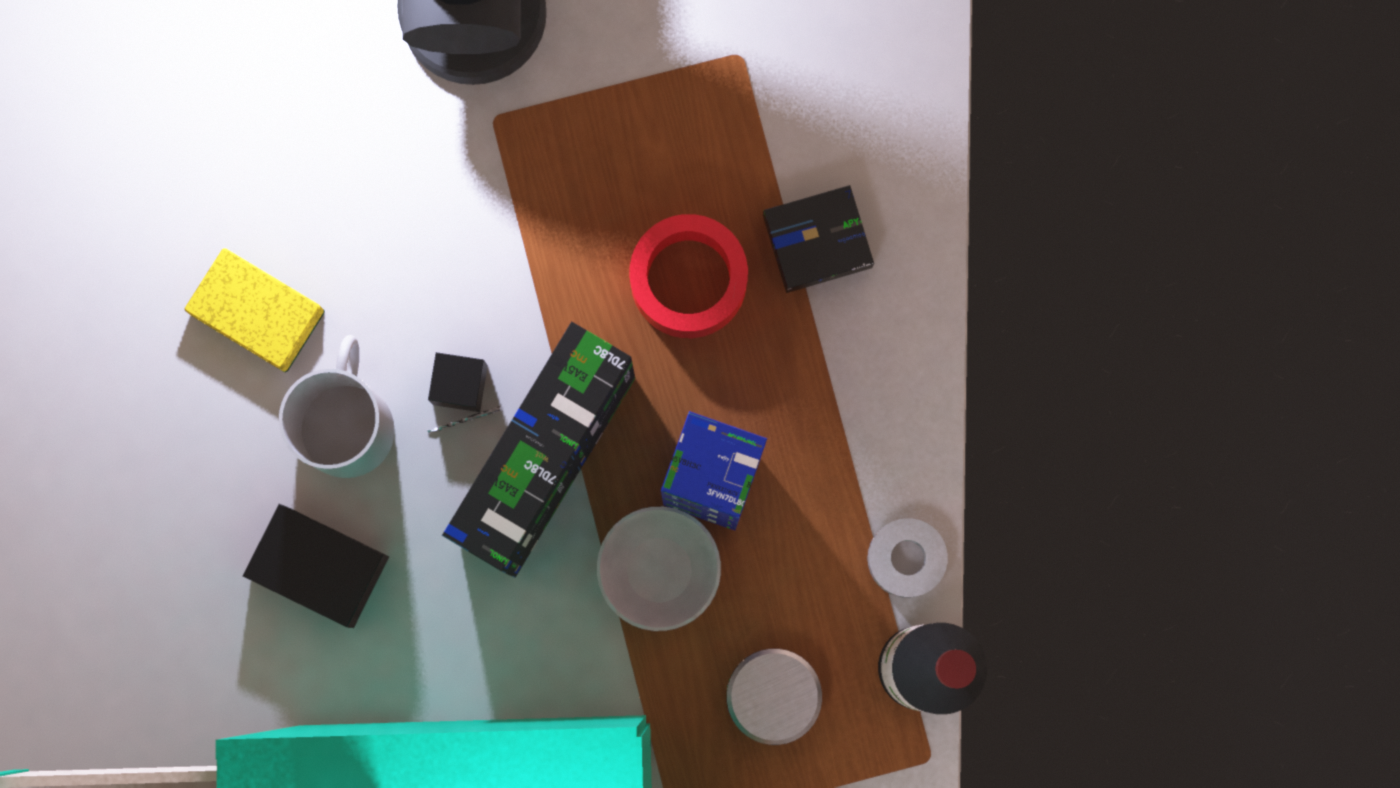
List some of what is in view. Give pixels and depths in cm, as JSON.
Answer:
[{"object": "bottle", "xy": [933, 668], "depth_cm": 188.0}, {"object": "sponge", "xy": [254, 309], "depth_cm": 214.9}]

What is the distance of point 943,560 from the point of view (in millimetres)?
2136

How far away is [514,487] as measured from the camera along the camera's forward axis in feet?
6.57

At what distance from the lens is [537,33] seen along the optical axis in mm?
2178

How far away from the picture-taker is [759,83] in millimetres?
2206

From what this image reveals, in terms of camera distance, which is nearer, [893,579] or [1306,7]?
[893,579]

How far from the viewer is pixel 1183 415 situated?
9.367ft

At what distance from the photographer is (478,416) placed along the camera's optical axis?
2165 mm

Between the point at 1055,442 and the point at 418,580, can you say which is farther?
the point at 1055,442

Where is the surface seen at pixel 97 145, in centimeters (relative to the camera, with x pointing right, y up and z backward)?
(-55.9, 23.1, -219.7)

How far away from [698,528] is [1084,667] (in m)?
0.86

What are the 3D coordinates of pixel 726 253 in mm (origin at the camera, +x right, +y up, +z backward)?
(24, 127, -2138)

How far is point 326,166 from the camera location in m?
2.19

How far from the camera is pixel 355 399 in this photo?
2167mm

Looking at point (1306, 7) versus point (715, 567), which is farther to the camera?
point (1306, 7)

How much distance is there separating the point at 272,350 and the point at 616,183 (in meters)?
0.35

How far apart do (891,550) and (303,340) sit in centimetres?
56.9

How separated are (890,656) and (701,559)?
213mm
